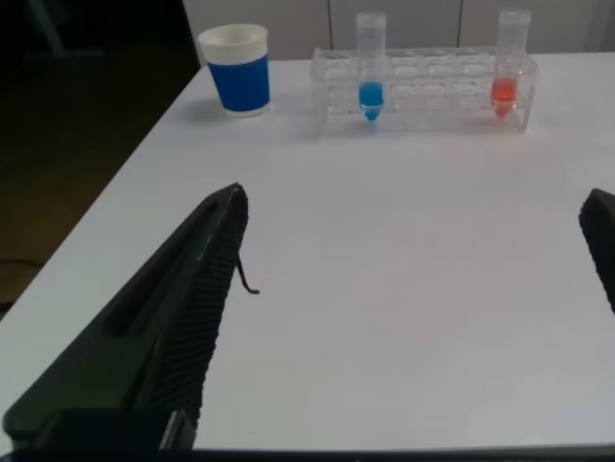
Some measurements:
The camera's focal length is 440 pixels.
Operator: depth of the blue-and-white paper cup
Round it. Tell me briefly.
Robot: It's roughly 0.52 m from the lens.
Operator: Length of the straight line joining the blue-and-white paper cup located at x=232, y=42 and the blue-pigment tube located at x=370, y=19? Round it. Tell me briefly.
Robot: approx 0.18 m
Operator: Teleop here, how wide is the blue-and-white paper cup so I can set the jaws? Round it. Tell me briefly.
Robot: Maybe 0.06 m.
